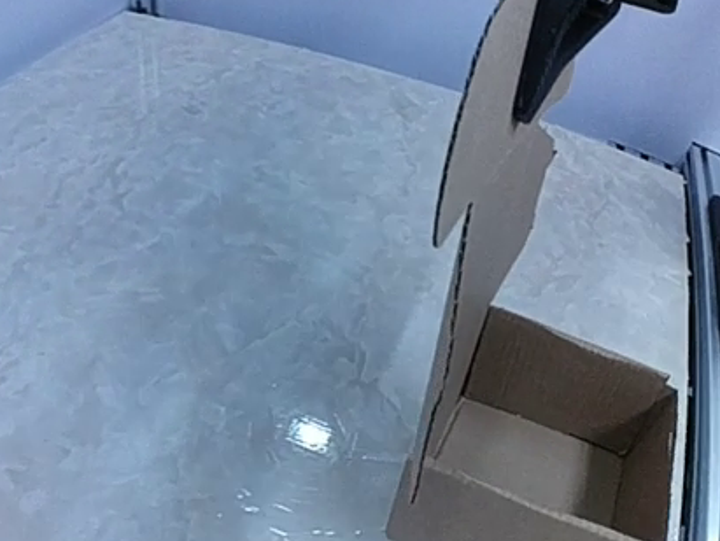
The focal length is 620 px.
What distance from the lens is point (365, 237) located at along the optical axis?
0.452 metres

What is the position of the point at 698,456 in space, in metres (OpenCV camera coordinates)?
(0.219, 0.118, 0.347)

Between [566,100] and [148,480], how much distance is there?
23.46 inches

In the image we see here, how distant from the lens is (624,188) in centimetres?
55.3

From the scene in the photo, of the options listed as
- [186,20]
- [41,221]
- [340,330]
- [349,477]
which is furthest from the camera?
[186,20]

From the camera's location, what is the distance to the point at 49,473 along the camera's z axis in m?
0.292

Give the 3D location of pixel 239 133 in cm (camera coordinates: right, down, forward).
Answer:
(-10.7, -12.1, 53.4)

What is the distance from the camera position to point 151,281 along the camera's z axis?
0.398 metres

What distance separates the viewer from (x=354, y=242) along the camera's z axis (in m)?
0.447

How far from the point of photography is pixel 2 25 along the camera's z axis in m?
0.566

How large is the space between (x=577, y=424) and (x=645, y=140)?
0.467 m

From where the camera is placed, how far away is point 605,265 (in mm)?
465

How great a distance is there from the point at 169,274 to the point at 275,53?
351 mm

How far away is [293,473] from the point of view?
313 millimetres

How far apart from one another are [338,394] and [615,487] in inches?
6.56

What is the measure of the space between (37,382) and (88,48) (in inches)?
18.27

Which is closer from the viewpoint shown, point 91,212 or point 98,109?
point 91,212

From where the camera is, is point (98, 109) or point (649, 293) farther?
point (98, 109)

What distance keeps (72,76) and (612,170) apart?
1.848ft

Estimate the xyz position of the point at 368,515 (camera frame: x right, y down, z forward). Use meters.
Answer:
(0.004, 0.126, 0.301)

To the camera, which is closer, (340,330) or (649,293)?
(340,330)

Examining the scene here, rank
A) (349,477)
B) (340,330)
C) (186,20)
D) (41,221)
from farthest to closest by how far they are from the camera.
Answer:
(186,20) → (41,221) → (340,330) → (349,477)

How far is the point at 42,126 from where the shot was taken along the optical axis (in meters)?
0.518
